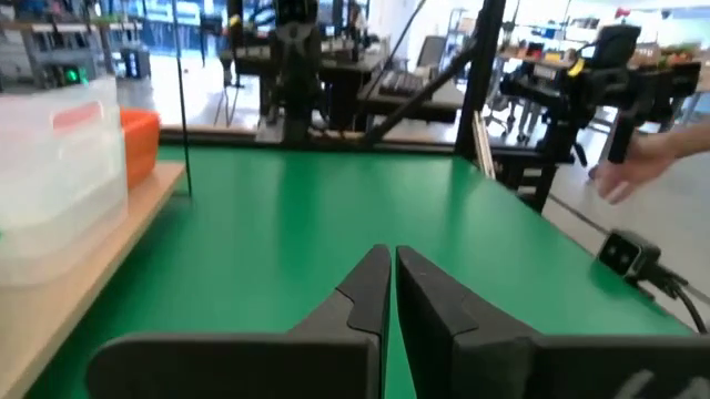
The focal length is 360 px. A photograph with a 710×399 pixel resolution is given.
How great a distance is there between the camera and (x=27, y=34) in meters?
3.677

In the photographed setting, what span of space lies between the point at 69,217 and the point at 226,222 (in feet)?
0.622

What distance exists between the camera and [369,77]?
109.5 centimetres

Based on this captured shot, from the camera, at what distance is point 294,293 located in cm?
33.5

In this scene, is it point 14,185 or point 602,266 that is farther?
point 602,266

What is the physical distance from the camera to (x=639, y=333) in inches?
13.12

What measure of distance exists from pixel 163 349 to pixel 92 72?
5.573 m

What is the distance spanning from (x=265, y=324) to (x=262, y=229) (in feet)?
0.521

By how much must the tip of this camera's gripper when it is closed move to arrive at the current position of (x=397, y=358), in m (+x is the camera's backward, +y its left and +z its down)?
(-0.167, -0.021, 0.101)

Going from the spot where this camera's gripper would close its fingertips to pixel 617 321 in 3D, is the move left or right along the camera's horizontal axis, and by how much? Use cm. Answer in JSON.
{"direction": "right", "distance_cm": 23.6}

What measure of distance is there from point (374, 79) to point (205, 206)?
2.609 feet

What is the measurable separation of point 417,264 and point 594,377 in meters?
0.056

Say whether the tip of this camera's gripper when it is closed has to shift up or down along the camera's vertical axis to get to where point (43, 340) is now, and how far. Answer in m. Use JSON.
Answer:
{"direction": "down", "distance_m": 0.061}

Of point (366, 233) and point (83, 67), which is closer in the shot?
point (366, 233)

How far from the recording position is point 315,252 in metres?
0.401

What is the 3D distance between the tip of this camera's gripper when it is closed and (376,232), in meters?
0.346

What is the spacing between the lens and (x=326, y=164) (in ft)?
2.160

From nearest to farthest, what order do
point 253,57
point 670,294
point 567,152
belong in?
point 670,294 < point 253,57 < point 567,152

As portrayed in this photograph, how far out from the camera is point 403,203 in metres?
0.537

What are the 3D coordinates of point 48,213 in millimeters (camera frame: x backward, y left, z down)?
(-247, 215, 7)

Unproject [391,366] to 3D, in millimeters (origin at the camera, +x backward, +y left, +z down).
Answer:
(-270, -25, 123)

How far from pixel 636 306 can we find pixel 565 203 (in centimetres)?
282.4

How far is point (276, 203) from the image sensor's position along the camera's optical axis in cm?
50.2

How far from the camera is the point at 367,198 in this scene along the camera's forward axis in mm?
543

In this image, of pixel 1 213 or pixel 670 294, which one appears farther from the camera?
pixel 670 294

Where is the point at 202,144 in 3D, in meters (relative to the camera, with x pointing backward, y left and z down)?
(-0.694, 0.301, -0.113)

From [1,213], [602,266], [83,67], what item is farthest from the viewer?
[83,67]
